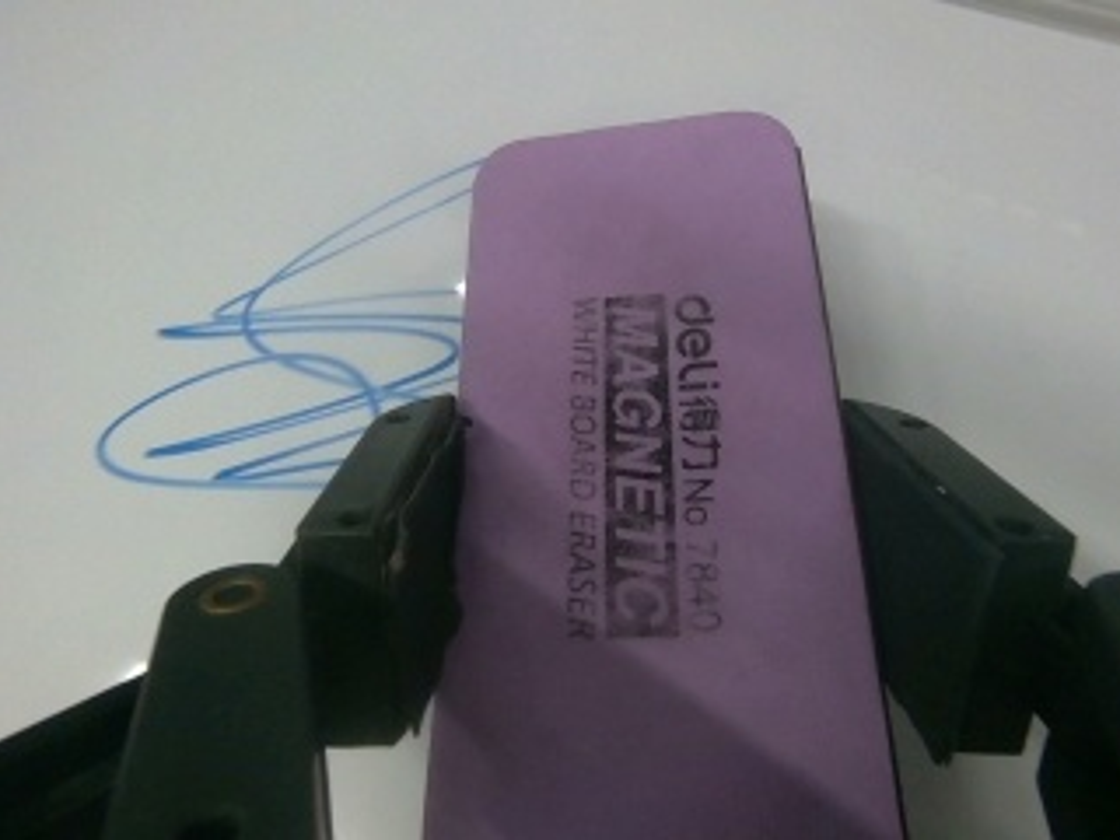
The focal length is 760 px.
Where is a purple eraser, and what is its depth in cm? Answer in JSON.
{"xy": [659, 708], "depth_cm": 7.6}
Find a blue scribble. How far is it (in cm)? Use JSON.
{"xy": [344, 348], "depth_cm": 14.7}
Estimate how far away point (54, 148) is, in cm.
18.8
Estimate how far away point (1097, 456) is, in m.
0.12
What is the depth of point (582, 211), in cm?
9.8
